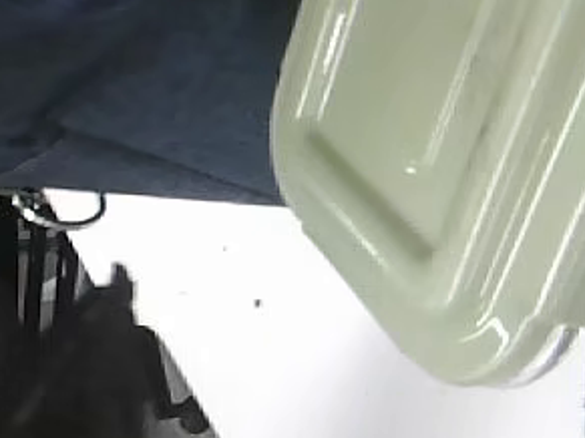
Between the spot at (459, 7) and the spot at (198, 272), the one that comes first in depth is the spot at (459, 7).
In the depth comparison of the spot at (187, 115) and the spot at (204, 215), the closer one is the spot at (187, 115).
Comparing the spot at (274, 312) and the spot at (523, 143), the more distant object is the spot at (274, 312).
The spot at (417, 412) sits 29.2 centimeters from the camera.
